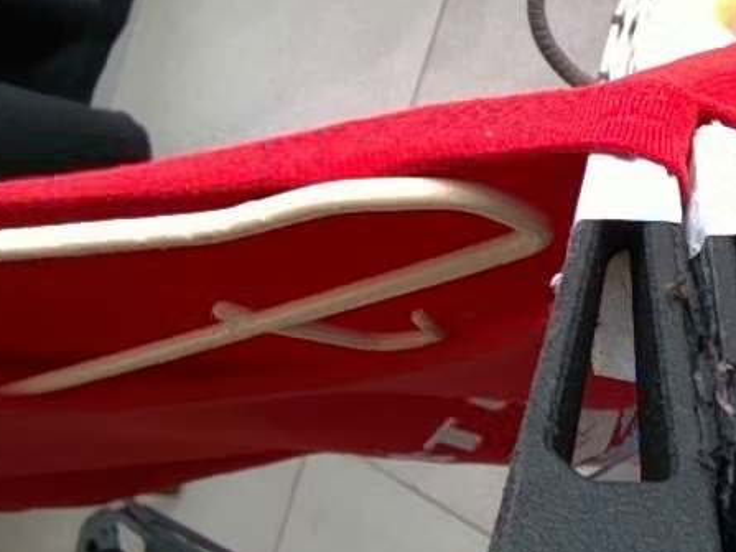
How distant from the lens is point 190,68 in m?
1.595

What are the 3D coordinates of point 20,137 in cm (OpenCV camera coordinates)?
(-20.9, -8.7, 71.2)

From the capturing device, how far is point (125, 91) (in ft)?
5.587

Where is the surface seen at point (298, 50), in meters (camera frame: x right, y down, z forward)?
(-0.086, -0.299, 1.442)

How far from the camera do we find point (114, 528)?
2.482 feet

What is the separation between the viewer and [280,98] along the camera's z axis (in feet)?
4.775

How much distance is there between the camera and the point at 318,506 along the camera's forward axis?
1.348 meters

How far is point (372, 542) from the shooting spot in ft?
4.192

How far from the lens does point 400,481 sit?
1.264 meters

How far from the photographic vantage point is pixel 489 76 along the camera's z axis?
3.999 feet

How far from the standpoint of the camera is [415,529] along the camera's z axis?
1.235m

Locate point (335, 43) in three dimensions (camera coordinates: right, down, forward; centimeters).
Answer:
(-3.8, -29.9, 139.4)
